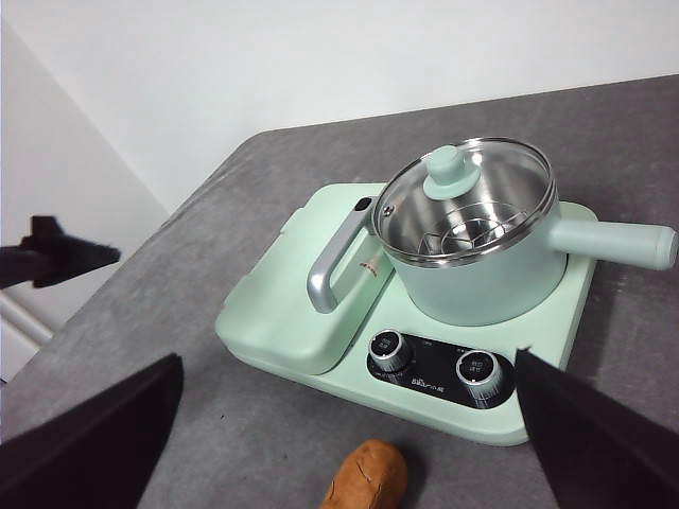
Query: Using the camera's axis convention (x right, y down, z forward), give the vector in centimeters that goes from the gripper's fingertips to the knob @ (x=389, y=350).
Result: [3.6, 5.7, 30.0]
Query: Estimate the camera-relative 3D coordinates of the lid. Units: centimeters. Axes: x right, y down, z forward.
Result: [11.3, -5.1, 43.5]
